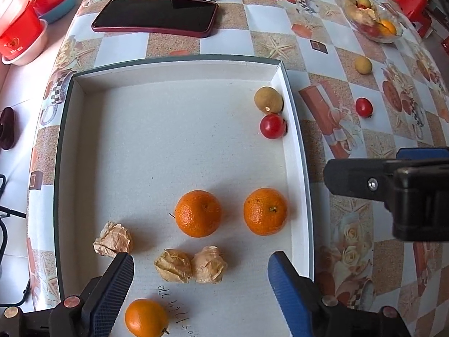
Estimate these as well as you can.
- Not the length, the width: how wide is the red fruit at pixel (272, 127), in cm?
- About 2.3cm across.
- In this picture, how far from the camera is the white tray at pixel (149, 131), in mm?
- I'd say 195mm.
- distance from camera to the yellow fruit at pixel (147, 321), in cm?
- Maybe 14.9cm.
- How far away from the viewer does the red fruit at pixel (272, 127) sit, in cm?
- 18.1cm.
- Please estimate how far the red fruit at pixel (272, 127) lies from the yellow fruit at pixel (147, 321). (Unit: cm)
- Roughly 18.5cm.
